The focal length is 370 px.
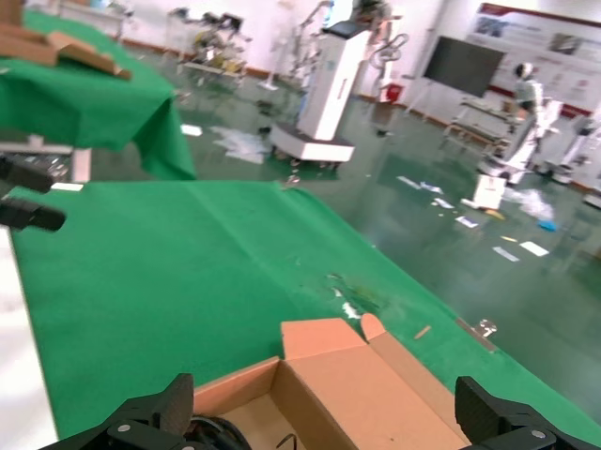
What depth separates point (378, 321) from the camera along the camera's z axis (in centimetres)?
56.3

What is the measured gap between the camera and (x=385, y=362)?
19.30 inches

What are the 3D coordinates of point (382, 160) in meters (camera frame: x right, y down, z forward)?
(0.867, -0.724, 3.985)

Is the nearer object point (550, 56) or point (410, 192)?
point (410, 192)

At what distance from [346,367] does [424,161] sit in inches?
169.36

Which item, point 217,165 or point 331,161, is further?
point 331,161

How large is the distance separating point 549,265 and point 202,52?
4613mm

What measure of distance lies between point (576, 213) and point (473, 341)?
4.78m

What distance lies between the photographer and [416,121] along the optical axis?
6.13m

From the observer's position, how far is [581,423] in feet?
1.66

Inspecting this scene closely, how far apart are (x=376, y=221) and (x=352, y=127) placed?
248.1cm

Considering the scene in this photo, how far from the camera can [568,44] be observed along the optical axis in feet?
15.98

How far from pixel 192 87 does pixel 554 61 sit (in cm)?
484.7

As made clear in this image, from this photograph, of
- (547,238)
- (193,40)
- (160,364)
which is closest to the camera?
(160,364)

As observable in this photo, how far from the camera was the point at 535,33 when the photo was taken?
5081 mm

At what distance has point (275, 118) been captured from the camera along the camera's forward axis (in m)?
4.15

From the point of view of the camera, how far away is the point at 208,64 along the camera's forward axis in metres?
4.88

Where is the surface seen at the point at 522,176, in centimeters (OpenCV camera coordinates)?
(309.3, -71.6, 512.9)

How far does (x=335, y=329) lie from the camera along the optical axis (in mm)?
485

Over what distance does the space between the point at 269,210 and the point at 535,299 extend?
7.772ft

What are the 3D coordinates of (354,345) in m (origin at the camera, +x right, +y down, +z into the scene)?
(0.068, 0.155, 0.483)

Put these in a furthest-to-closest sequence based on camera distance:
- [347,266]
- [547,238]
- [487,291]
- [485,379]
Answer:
[547,238]
[487,291]
[347,266]
[485,379]

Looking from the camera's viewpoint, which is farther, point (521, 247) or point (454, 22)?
point (454, 22)
